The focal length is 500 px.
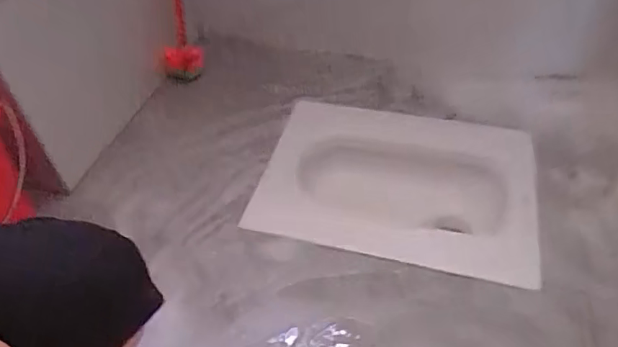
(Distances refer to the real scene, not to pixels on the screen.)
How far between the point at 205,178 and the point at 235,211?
219mm

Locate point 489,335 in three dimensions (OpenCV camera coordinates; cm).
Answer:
(28.5, 25.7, 78.4)

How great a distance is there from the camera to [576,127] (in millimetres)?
1404

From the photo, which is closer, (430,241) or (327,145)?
(430,241)

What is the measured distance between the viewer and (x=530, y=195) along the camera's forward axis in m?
1.016

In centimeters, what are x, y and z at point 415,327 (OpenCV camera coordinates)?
(17.5, 25.3, 81.1)

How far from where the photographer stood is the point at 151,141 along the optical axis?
3.415 feet

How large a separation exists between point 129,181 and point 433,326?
682 mm

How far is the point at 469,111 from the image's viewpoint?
1474 mm

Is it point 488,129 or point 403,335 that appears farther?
point 488,129

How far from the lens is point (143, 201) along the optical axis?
1031mm

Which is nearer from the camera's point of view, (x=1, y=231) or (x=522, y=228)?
(x=1, y=231)

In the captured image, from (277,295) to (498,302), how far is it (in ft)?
1.206

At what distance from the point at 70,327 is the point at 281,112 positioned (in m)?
0.804

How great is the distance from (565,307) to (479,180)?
0.350m

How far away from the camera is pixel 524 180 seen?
1053 millimetres

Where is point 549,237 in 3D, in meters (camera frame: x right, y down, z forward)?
(0.451, 0.121, 0.929)

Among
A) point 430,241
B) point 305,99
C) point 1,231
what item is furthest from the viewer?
point 305,99

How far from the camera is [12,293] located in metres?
0.402

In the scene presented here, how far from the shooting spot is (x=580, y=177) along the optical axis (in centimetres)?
103.0

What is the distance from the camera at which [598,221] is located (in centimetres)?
93.9

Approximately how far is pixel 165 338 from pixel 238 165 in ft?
1.457

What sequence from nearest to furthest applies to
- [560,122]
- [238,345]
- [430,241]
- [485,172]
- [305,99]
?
[238,345] → [430,241] → [485,172] → [305,99] → [560,122]
